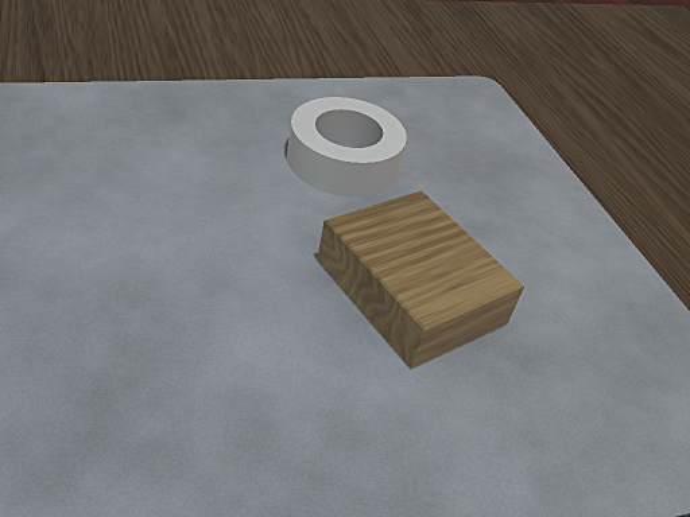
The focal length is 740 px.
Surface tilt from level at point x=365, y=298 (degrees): 90°
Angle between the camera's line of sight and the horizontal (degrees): 42°
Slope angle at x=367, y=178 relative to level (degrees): 90°
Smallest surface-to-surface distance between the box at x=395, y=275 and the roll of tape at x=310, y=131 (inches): 1.0 inches
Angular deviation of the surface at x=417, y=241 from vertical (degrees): 90°
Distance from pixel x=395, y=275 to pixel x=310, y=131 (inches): 3.9 inches
